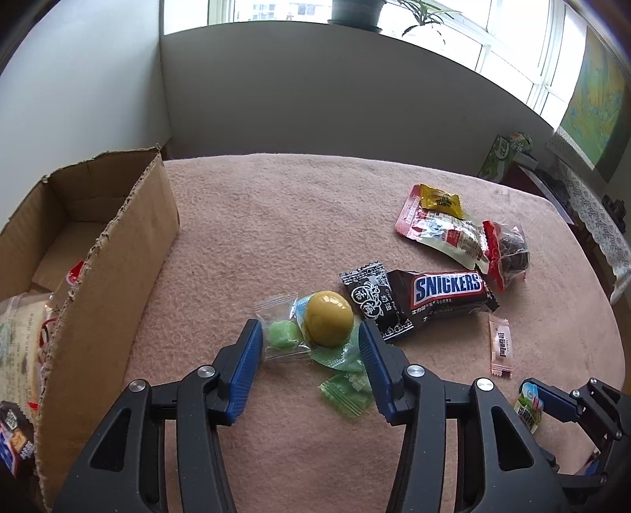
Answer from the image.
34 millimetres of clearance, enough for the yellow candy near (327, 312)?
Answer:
yes
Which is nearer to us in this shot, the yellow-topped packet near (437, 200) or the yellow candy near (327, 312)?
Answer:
It's the yellow candy.
